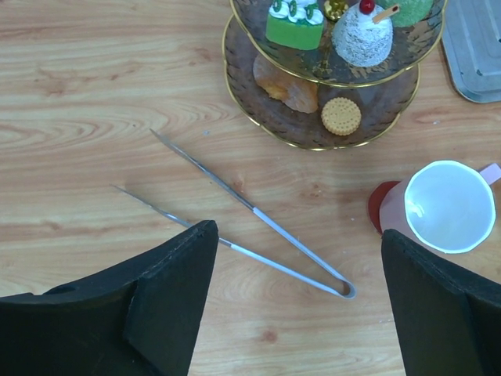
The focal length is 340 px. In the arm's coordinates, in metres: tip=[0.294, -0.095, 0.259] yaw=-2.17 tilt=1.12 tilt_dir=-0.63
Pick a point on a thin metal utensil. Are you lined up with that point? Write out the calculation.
Thin metal utensil: at (351, 291)
Where the gripper would land if lowered vertically: (286, 260)
Gap right in the picture ≈ 0.074 m
Gap up in the picture ≈ -0.033 m
Picture right, in the arm's axes = (cos(yaw), sin(yaw)) = (cos(-2.17), sin(-2.17)) = (-0.564, -0.826)
Picture up, in the arm's axes = (-sin(yaw), cos(yaw)) = (0.826, -0.564)
Move = gap right × picture right + gap up × picture up = 0.074 × (-0.564, -0.826) + (-0.033) × (0.826, -0.564) = (-0.069, -0.043) m
Target = tip + move = (0.294, -0.095) + (-0.069, -0.043) = (0.225, -0.138) m
Length of the move = √((-0.069)² + (-0.043)²) = 0.081 m
Lined up (within 0.02 m)? 0.081 ≥ 0.02, so no
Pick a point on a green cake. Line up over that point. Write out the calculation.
Green cake: at (295, 19)
Where the gripper would land if lowered vertically: (286, 260)
Gap right in the picture ≈ -0.002 m
Gap up in the picture ≈ 0.190 m
Picture right, in the arm's axes = (cos(yaw), sin(yaw)) = (cos(-2.17), sin(-2.17)) = (-0.564, -0.826)
Picture up, in the arm's axes = (-sin(yaw), cos(yaw)) = (0.826, -0.564)
Move = gap right × picture right + gap up × picture up = -0.002 × (-0.564, -0.826) + 0.190 × (0.826, -0.564) = (0.158, -0.106) m
Target = tip + move = (0.294, -0.095) + (0.158, -0.106) = (0.452, -0.201) m
Length of the move = √(0.158² + (-0.106)²) = 0.190 m
Lined up before the move (within 0.02 m)? 0.190 ≥ 0.02, so no
